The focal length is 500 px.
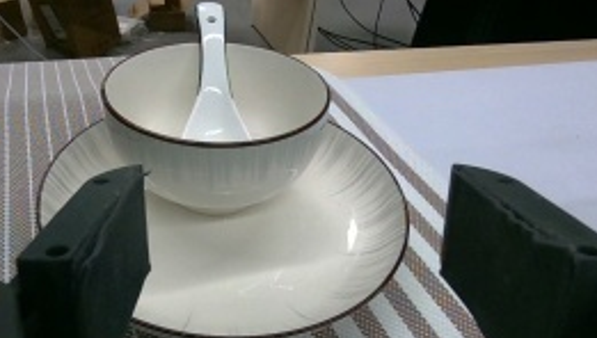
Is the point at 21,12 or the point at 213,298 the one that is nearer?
the point at 213,298

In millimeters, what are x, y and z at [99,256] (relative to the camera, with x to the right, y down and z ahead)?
(-29, 13, 70)

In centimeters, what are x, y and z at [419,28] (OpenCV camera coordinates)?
(41.5, -48.8, 175.3)

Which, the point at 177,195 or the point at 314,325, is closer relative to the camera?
the point at 314,325

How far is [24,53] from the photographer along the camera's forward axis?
177.8cm

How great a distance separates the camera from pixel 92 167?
26.2 cm

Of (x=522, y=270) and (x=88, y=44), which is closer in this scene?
(x=522, y=270)

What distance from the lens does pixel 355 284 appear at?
22.8 cm

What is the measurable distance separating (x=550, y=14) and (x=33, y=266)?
1.70m

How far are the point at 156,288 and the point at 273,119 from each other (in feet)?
0.39

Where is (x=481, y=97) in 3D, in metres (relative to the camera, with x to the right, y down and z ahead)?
(0.160, -0.064, 0.452)

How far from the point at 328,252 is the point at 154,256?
3.45 inches

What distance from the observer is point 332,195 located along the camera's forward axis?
29.0cm

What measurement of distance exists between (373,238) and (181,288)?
98mm

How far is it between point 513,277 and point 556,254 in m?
0.01

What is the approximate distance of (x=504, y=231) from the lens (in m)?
0.08

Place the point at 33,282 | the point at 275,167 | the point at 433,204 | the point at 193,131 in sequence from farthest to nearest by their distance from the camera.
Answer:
the point at 433,204 > the point at 193,131 > the point at 275,167 > the point at 33,282

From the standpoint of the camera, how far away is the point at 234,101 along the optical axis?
29.3 centimetres

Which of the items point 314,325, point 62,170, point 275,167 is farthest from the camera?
point 62,170

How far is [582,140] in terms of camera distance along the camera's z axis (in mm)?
414

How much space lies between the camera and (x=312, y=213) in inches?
11.02

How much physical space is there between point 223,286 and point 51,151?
0.16m

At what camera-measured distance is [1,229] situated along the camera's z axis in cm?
24.8
